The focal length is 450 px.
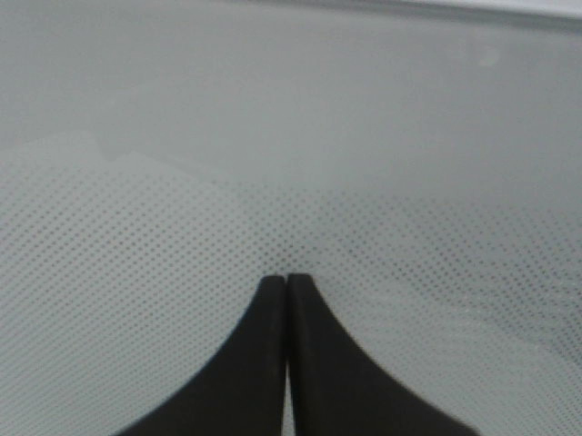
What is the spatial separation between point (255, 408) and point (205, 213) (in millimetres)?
83

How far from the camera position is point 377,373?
0.074 m

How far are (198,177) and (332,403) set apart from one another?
3.52 inches

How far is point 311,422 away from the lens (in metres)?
0.061

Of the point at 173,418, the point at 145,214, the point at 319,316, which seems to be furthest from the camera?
the point at 145,214

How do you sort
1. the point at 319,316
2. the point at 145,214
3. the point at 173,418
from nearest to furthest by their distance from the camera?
the point at 173,418 → the point at 319,316 → the point at 145,214

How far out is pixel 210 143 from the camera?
0.137 m

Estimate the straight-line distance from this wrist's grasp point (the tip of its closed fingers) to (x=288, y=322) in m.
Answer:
0.023

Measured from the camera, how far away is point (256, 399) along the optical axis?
6.6 cm

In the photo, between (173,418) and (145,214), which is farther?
(145,214)

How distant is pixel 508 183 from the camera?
13.0 cm

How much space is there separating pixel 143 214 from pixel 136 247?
0.035ft

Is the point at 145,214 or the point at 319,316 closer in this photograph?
the point at 319,316

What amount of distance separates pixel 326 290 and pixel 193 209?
0.049 metres

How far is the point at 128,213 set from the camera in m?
0.142

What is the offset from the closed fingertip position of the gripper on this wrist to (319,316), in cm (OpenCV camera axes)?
(0.6, -0.7, -2.7)

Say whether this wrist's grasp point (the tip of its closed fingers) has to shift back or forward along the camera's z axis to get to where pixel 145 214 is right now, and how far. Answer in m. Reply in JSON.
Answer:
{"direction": "forward", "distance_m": 0.021}

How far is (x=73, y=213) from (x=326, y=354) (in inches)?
4.00

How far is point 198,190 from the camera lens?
139 mm

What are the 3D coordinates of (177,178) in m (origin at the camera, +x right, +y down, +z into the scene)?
(-0.035, -0.006, 0.140)

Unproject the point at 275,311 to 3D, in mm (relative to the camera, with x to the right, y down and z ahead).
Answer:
(-3, 24, 96)

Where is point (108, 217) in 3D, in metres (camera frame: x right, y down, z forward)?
(-0.057, 0.006, 0.143)

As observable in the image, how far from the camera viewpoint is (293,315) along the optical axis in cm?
9.7

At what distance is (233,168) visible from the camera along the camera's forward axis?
0.138 meters
